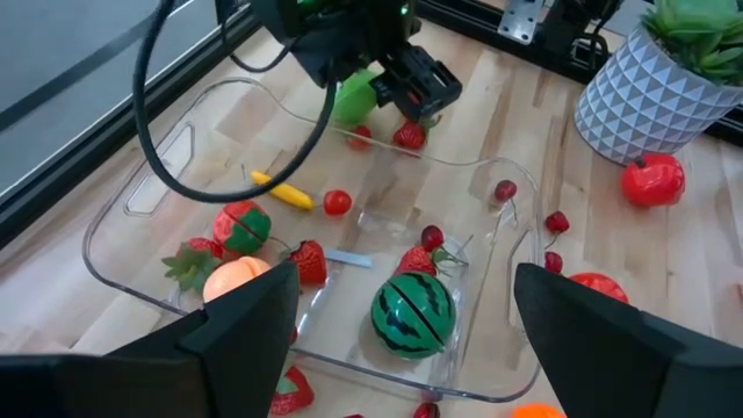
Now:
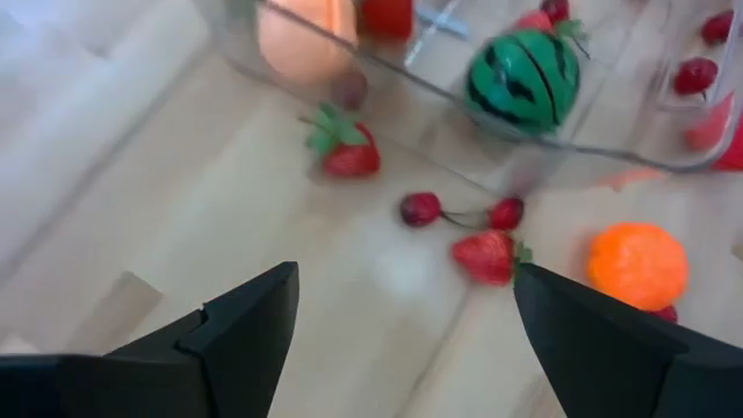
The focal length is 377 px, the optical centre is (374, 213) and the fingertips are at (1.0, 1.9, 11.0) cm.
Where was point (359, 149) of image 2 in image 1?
[291, 395]
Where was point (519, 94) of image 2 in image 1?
[407, 332]
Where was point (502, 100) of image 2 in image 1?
[396, 337]
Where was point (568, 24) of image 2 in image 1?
[441, 253]
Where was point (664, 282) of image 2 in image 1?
out of view
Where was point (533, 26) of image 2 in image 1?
[415, 264]
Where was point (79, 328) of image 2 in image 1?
out of view
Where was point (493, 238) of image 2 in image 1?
out of view
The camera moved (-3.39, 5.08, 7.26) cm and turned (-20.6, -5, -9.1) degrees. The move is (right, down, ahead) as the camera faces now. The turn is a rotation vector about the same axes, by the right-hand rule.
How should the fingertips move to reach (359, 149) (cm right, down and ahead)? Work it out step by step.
In image 1: (291, 395)
Lens distortion: small
Without the rotation = (291, 395) rotated by (20.6, 5, 9.1) degrees = (316, 235)
Disparity in y = 235 - 149 = 86 px
Pixels from centre = 235 - 213 = 22 px
Depth = (focal length · move down - pixels from centre · move ahead) / disparity = (377 · 5.08 - 22 · 7.26) / 86 = (1915.16 - 159.72) / 86 = 1755.44 / 86 = 20.4 cm
Right of the camera = (x - centre x) · depth / focal length = (359 - 374) · 20.4 / 377 = -0.8 cm
Down from the camera = (y - centre y) · depth / focal length = (149 - 213) · 20.4 / 377 = -3.5 cm
From the fingertips = (right, down, depth) - fingertips = (-0.8, -3.5, 20.4) - (1.0, 1.9, 11.0) = (-1.8, -5.4, 9.4) cm
Between the fingers? no
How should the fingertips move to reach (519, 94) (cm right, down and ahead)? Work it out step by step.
In image 1: (407, 332)
Lens distortion: small
Without the rotation = (407, 332) rotated by (20.6, 5, 9.1) degrees = (430, 200)
Disparity in y = 200 - 94 = 106 px
Pixels from centre = 200 - 213 = -13 px
Depth = (focal length · move down - pixels from centre · move ahead) / disparity = (377 · 5.08 - (-13) · 7.26) / 106 = (1915.16 - (-94.38)) / 106 = 2009.54 / 106 = 19.0 cm
Right of the camera = (x - centre x) · depth / focal length = (519 - 374) · 19.0 / 377 = 7.3 cm
Down from the camera = (y - centre y) · depth / focal length = (94 - 213) · 19.0 / 377 = -6.0 cm
From the fingertips = (right, down, depth) - fingertips = (7.3, -6.0, 19.0) - (1.0, 1.9, 11.0) = (6.3, -7.9, 8.0) cm
Between the fingers? no
